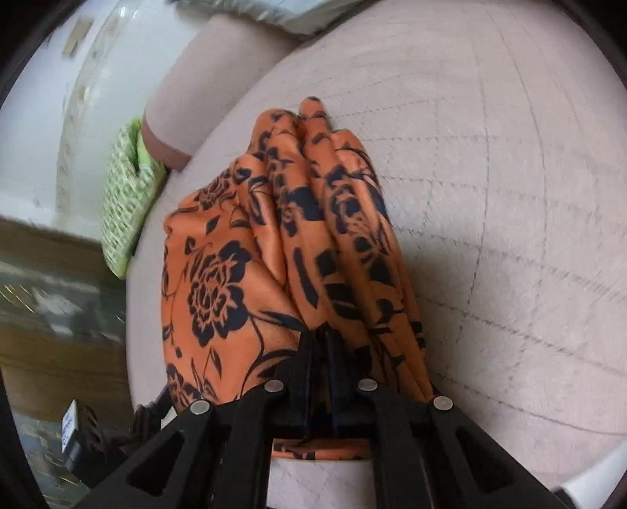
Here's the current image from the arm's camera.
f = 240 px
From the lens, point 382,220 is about 12.2 centimetres away.
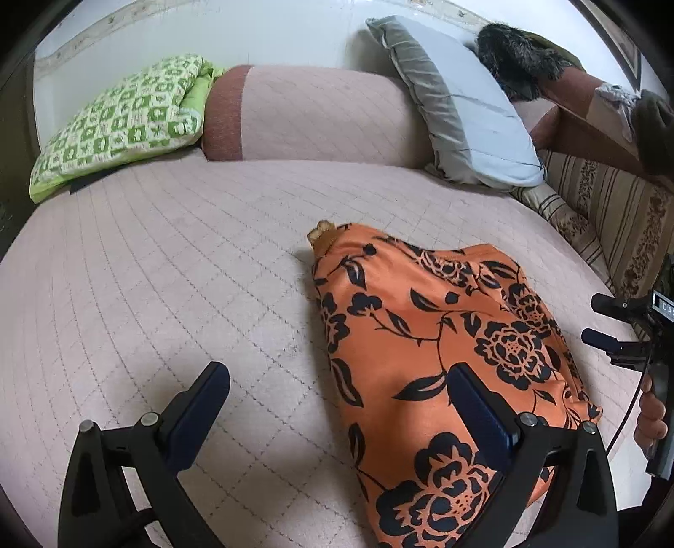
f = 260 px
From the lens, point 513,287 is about 24.0 centimetres away.
